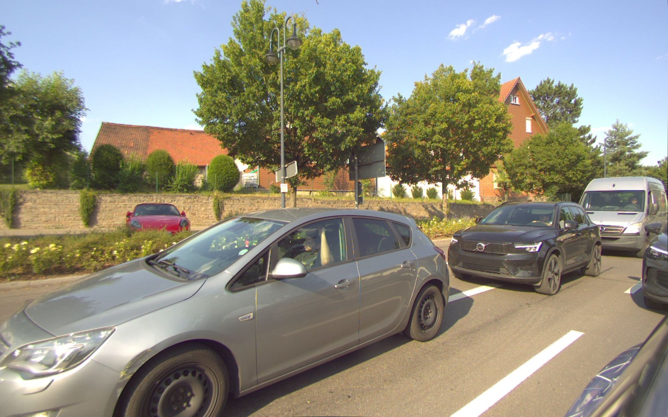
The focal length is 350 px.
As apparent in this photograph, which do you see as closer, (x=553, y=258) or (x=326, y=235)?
(x=326, y=235)

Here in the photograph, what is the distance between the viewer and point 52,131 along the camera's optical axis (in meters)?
17.2

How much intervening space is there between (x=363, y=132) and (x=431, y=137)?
17.4ft

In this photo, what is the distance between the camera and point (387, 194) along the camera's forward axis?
30365mm

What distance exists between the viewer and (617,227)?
34.7 ft

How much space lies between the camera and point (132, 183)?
20551mm

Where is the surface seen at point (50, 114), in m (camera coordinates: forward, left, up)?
(18.77, 15.17, 4.69)

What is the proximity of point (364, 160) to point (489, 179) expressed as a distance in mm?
24307

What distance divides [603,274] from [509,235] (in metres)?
3.48

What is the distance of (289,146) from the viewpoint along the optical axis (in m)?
14.2

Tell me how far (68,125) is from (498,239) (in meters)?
21.7

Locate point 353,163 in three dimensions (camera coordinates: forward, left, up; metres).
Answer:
(15.78, -1.09, 1.81)

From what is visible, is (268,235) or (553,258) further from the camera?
(553,258)

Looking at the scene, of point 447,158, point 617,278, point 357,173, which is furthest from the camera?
point 447,158

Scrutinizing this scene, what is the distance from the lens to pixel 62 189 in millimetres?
19682

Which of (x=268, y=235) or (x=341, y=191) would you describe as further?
(x=341, y=191)

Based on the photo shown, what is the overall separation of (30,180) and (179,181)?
24.4 feet

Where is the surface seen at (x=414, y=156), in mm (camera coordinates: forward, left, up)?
(19009, -4650, 2537)

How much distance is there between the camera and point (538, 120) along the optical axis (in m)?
37.6

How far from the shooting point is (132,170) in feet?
67.2

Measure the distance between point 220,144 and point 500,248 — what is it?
1103cm

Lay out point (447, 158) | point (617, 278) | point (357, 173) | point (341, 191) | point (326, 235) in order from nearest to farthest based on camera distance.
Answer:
point (326, 235)
point (617, 278)
point (357, 173)
point (447, 158)
point (341, 191)

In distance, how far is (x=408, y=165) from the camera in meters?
20.8
